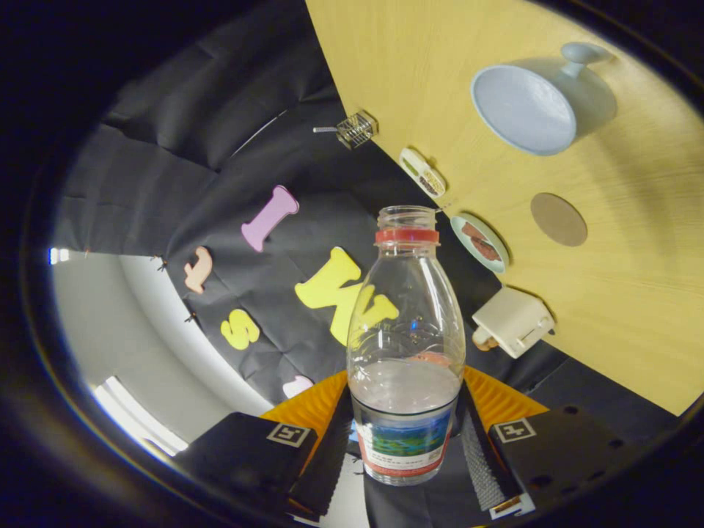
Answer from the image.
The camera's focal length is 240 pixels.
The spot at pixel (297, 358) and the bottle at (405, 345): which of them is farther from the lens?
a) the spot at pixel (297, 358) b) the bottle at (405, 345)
a
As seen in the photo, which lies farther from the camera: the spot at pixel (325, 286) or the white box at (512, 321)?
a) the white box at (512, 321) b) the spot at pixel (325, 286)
b
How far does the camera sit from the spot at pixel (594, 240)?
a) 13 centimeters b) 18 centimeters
b
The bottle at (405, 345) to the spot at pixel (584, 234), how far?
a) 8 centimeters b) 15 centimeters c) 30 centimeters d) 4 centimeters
c
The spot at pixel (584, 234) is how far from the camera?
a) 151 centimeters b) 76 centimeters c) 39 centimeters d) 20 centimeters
d
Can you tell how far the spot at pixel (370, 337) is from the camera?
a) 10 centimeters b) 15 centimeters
a
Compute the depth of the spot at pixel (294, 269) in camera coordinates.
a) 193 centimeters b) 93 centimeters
b
